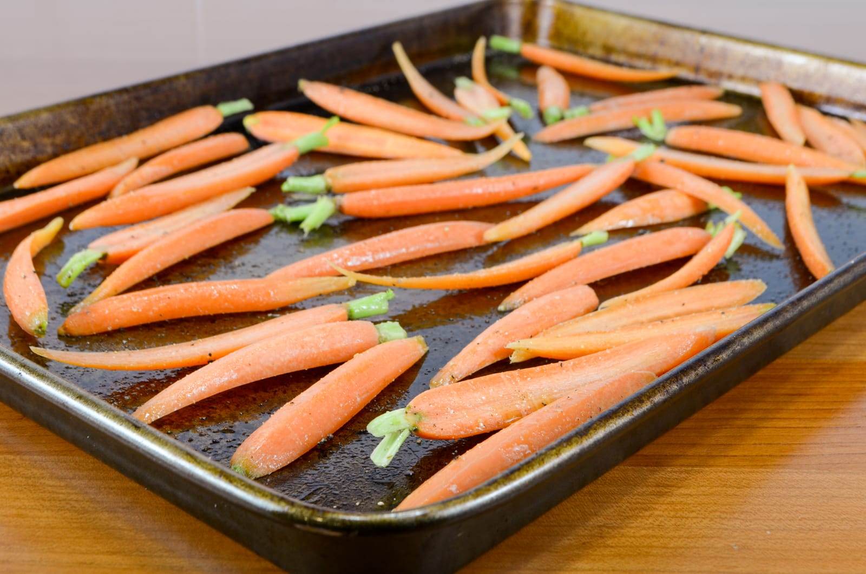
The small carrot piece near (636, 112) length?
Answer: 4.3 inches.
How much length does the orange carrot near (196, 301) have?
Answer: 4.5 inches.
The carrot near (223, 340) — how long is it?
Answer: 5.2 inches.
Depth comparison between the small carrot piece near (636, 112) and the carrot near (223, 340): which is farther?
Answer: The small carrot piece.
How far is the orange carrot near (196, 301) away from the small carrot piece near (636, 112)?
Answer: 11.9 inches.
